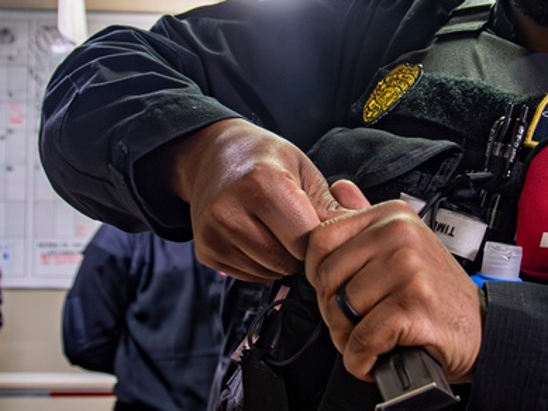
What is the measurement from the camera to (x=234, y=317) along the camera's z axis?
7.40 feet

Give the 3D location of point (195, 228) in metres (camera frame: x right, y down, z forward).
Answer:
(-0.08, 0.02, 1.09)

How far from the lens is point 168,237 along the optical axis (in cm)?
122

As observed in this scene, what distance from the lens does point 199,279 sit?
342cm

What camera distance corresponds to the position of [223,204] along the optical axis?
1022mm

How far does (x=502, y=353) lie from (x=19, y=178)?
4.77 m

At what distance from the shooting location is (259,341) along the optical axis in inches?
46.2

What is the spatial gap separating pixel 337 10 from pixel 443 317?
2.31 ft

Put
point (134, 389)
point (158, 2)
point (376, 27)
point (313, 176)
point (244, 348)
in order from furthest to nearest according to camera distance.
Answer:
point (158, 2) → point (134, 389) → point (376, 27) → point (244, 348) → point (313, 176)

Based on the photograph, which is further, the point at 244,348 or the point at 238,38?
the point at 238,38

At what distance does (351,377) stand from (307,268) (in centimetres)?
22

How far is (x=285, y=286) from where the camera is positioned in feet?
3.85

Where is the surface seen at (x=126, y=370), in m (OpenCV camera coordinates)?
(-0.46, 0.52, 3.49)

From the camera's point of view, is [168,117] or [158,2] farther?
[158,2]

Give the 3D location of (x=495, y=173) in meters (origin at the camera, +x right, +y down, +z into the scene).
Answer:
(0.24, -0.03, 1.11)

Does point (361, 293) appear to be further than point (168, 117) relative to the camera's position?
No

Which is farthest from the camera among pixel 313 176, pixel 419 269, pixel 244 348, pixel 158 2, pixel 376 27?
pixel 158 2

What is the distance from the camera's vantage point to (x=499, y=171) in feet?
3.65

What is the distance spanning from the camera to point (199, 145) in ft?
3.67

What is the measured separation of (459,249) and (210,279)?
7.75 ft

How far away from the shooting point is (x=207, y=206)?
105 cm

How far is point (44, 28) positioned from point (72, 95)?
4270mm

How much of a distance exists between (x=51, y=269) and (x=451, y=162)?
176 inches
